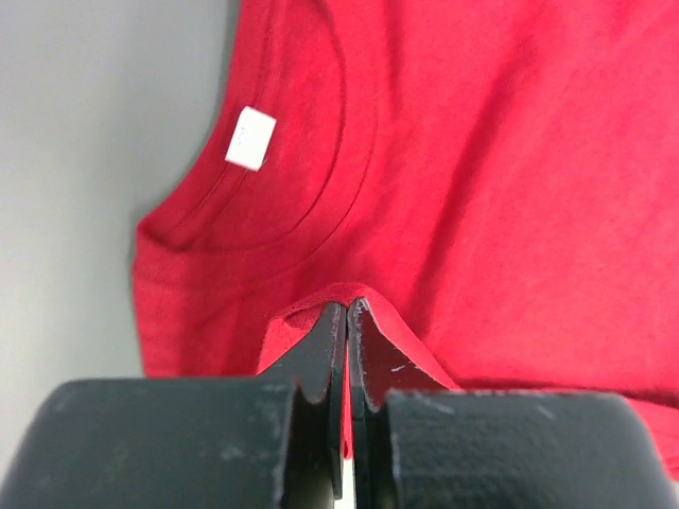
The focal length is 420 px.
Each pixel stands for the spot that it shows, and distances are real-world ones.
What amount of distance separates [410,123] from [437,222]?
64 millimetres

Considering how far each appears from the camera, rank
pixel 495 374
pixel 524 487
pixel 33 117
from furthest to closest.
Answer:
1. pixel 495 374
2. pixel 33 117
3. pixel 524 487

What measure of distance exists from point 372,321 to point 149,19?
0.179 metres

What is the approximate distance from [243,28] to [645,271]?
37.0 cm

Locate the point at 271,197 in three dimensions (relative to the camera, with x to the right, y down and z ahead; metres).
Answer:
(-0.041, -0.032, 0.228)

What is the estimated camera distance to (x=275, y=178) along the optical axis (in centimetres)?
22.6

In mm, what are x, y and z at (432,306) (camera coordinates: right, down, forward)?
(59, 35, 279)

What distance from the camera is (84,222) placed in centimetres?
20.3

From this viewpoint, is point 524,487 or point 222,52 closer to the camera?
point 524,487

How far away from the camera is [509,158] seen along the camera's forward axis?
0.277 metres

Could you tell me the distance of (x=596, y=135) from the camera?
0.987 feet

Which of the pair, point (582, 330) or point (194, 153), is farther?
point (582, 330)

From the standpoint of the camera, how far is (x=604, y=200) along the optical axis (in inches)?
12.58

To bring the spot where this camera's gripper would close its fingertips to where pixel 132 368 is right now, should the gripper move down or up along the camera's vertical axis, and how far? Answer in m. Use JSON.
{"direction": "down", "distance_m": 0.044}

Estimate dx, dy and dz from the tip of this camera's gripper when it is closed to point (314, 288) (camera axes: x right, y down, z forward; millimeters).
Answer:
(-19, 1, 101)

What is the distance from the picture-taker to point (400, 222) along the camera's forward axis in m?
0.258

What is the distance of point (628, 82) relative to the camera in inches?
11.76

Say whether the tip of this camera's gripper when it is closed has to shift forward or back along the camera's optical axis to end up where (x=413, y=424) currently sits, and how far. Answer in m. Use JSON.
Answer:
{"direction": "back", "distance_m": 0.117}

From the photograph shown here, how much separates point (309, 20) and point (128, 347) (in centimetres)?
19.9

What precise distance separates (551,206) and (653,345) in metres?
0.202

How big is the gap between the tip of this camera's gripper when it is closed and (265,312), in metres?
0.106

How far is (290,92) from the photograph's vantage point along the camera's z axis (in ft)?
0.720

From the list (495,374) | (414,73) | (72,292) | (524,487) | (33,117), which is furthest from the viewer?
(495,374)

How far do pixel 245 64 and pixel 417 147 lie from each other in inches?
4.26

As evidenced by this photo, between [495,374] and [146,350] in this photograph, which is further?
[495,374]

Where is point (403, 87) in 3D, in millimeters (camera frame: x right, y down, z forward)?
(34, -98, 240)

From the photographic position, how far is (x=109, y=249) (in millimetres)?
210
